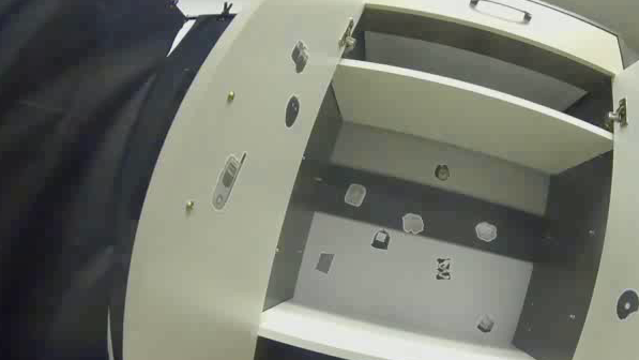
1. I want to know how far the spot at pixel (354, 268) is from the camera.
26.1 in
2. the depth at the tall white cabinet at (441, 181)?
27.0 in
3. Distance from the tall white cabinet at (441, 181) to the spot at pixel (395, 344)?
15.5 in
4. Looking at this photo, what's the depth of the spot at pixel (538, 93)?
24.1 in
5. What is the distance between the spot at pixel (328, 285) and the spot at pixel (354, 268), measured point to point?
2.7 in
